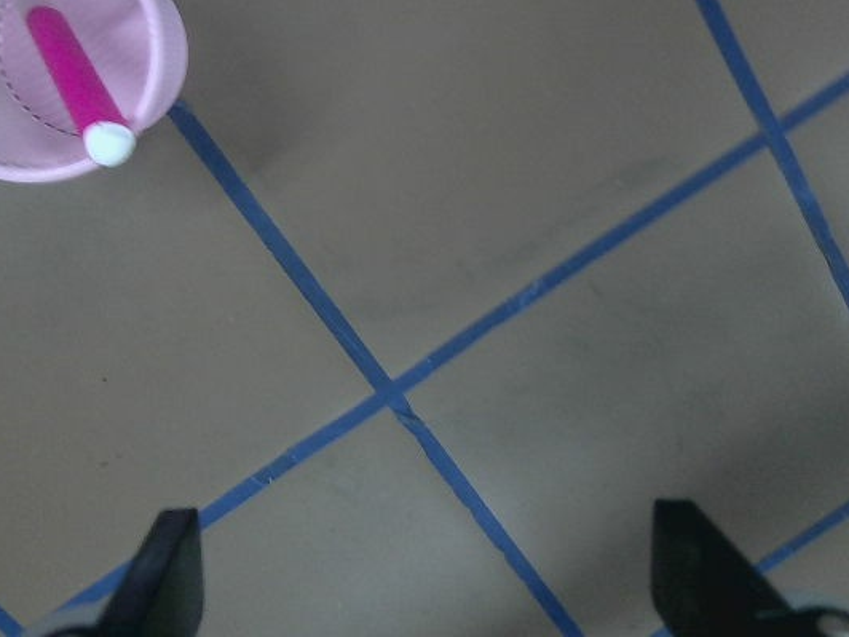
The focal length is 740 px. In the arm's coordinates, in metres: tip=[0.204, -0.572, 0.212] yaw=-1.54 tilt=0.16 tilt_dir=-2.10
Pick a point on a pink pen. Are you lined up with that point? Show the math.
Pink pen: pixel (110, 142)
Where the gripper would land: (333, 287)
Gap right in the picture ≈ -0.078 m
Gap up in the picture ≈ 0.078 m
Picture right, in the arm's axes = (cos(yaw), sin(yaw)) = (cos(-1.54), sin(-1.54)) = (0.031, -1.000)
Picture up, in the arm's axes = (-sin(yaw), cos(yaw)) = (1.000, 0.031)
Move = gap right · picture right + gap up · picture up = -0.078 · (0.031, -1.000) + 0.078 · (1.000, 0.031) = (0.076, 0.080) m
Target = tip + move = (0.204, -0.572) + (0.076, 0.080) = (0.280, -0.492) m
Length of the move = √(0.076² + 0.080²) = 0.110 m
Lined up (within 0.02 m)? 0.110 ≥ 0.02, so no
